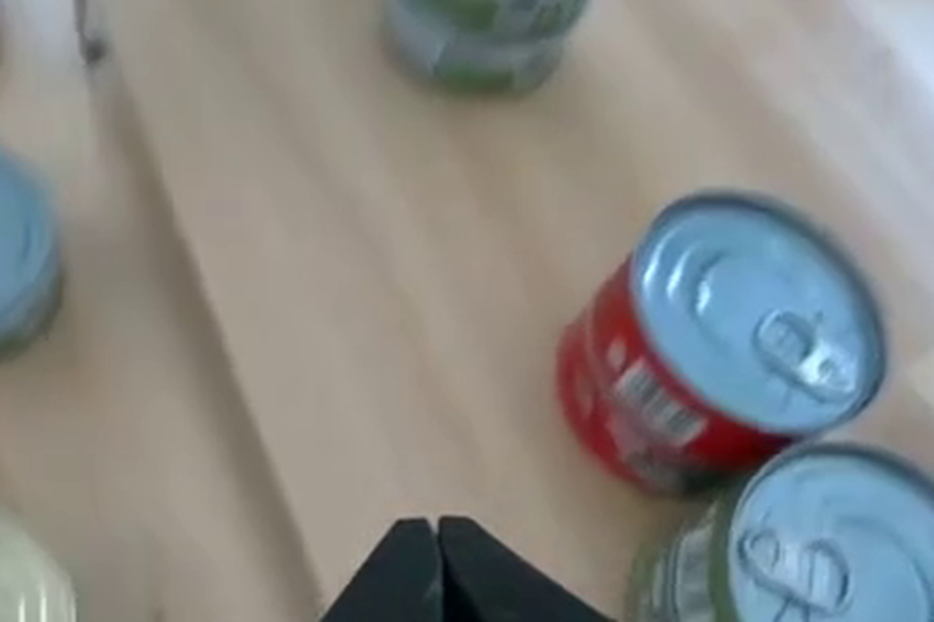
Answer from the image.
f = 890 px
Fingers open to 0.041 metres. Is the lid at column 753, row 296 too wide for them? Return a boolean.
True
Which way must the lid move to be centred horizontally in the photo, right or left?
Left
